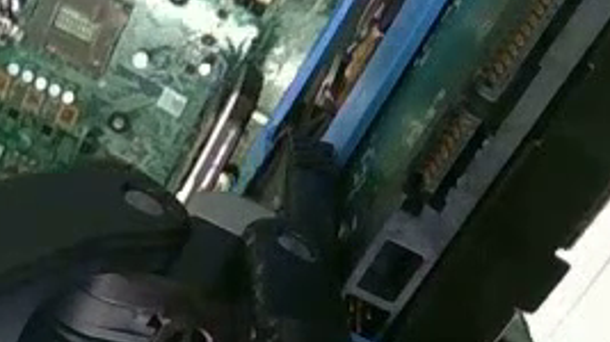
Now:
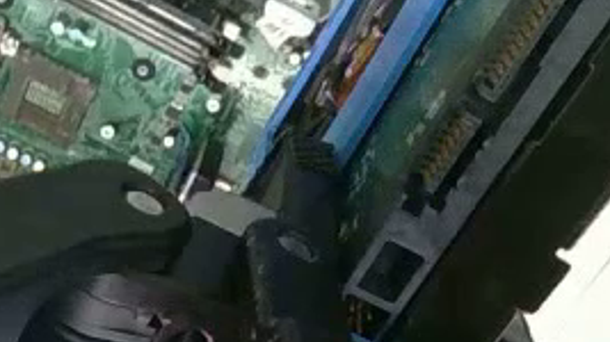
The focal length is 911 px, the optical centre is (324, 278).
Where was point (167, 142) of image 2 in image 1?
[203, 70]
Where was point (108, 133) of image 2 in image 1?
[141, 61]
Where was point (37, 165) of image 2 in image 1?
[67, 95]
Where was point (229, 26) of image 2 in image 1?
out of view
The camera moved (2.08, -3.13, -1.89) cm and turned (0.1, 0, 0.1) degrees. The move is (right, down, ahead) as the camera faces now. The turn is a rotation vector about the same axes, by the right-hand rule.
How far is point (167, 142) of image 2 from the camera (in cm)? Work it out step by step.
In image 1: (203, 70)
Lens distortion: small
Corrected for the turn = (203, 70) rotated by (-0.1, 0, -0.1) degrees = (203, 72)
Parallax in y = 72 - 142 = -70 px
Pixels from centre = 72 - 278 = -206 px
Depth = (focal length · move down - pixels from centre · move ahead) / parallax = (911 · (-3.13) - (-206) · (-1.89)) / (-70) = (-2851.43 - 389.34) / (-70) = -3240.77 / (-70) = 46.3 cm
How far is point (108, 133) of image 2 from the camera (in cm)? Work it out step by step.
In image 1: (141, 61)
Lens distortion: small
Corrected for the turn = (141, 61) rotated by (-0.1, 0, -0.1) degrees = (141, 63)
Parallax in y = 63 - 133 = -70 px
Pixels from centre = 63 - 278 = -215 px
Depth = (focal length · move down - pixels from centre · move ahead) / parallax = (911 · (-3.13) - (-215) · (-1.89)) / (-70) = (-2851.43 - 406.35) / (-70) = -3257.78 / (-70) = 46.5 cm
